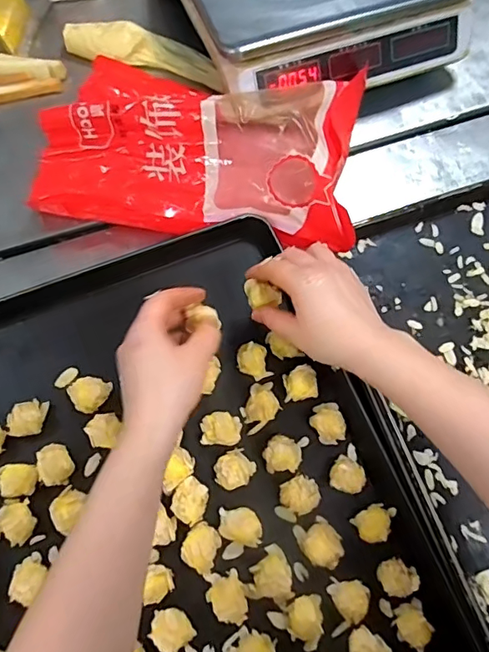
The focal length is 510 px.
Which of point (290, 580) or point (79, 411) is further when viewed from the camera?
point (79, 411)

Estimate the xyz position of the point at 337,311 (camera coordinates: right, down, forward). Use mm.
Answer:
(74, -12, 400)

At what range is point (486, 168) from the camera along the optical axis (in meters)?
0.629

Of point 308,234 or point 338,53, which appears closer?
point 308,234

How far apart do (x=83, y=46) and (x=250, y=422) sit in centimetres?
51.6

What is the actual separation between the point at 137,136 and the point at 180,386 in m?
0.314

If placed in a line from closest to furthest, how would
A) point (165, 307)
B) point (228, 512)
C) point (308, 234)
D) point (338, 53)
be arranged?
point (165, 307) → point (228, 512) → point (308, 234) → point (338, 53)

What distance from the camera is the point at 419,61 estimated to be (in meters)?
0.618

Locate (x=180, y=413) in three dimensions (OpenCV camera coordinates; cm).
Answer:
(-4.6, 6.4, 37.8)

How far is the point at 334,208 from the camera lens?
490 millimetres

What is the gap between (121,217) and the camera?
0.577 meters

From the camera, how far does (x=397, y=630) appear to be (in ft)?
1.471

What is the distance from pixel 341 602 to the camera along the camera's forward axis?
0.447 metres

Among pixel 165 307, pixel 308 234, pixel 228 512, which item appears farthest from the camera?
pixel 308 234

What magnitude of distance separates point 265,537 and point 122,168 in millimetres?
407

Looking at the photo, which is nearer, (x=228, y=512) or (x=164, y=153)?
(x=228, y=512)

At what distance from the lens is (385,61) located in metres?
0.607

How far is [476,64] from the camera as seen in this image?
67.7 centimetres

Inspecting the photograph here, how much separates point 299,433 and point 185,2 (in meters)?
0.519

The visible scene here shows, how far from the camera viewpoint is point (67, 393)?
507 mm

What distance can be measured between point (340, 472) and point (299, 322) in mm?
152

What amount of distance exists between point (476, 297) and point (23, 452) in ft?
1.629

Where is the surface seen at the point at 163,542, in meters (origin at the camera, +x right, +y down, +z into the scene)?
(-0.071, 0.189, 0.455)
